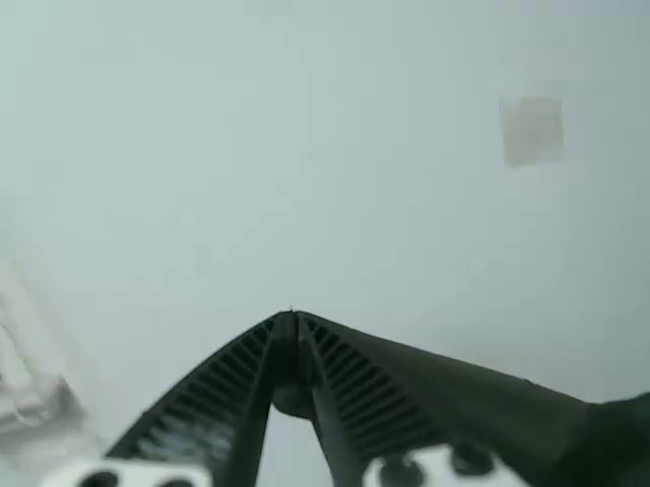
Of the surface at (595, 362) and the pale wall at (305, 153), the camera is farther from the surface at (595, 362).
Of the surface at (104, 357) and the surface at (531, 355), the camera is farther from the surface at (531, 355).
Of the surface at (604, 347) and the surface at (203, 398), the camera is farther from the surface at (604, 347).
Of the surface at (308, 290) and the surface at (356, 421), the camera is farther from the surface at (308, 290).
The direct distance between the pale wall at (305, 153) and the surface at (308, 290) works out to 5.0 inches.
